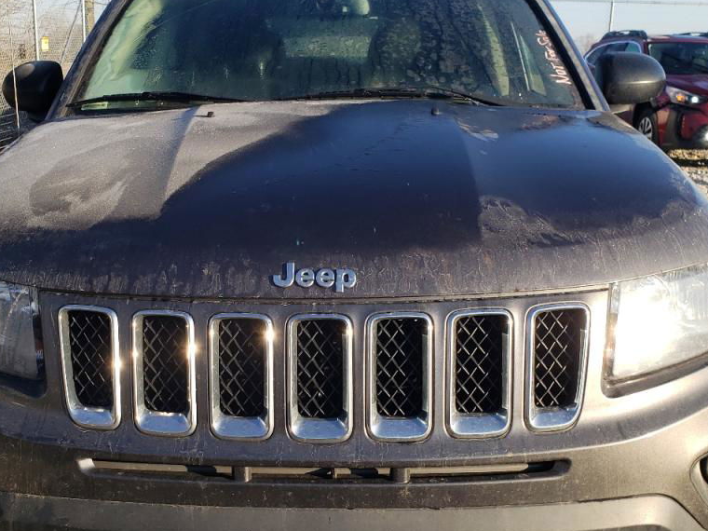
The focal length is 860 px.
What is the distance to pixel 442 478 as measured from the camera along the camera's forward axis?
1.65 m

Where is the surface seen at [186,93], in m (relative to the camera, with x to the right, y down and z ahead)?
(-0.55, -0.56, 2.80)

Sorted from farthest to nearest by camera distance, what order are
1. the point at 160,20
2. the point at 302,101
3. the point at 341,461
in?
the point at 160,20
the point at 302,101
the point at 341,461

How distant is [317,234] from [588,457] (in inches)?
26.9

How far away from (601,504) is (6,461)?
1183mm

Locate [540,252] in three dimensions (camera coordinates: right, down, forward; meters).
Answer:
(0.37, -0.02, 1.71)

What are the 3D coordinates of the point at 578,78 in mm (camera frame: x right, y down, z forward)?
(753, -628, 2918)

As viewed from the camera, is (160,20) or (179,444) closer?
(179,444)

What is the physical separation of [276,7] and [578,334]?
1.90 m

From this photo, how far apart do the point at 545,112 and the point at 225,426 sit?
4.87ft

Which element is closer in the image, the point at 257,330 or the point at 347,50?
the point at 257,330

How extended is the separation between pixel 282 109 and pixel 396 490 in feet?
4.31

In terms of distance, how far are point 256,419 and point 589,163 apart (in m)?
1.04

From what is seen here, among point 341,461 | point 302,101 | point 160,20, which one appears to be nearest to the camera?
point 341,461

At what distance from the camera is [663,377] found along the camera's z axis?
5.77 feet

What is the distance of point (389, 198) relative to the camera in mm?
1848

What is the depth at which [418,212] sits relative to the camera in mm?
1799

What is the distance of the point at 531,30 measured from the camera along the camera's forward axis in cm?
313

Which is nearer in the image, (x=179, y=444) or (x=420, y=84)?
(x=179, y=444)

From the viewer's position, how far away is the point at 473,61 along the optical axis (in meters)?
2.89

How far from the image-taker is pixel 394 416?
5.46 feet

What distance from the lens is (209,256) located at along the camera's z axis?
169 cm

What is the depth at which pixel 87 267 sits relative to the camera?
5.60 feet
